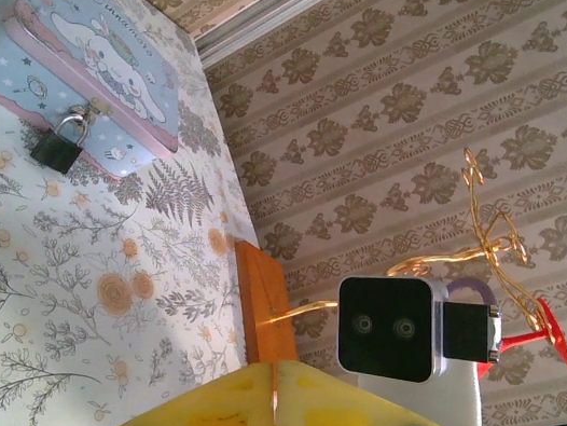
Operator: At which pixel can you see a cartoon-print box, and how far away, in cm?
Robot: [81, 52], 33.3 cm
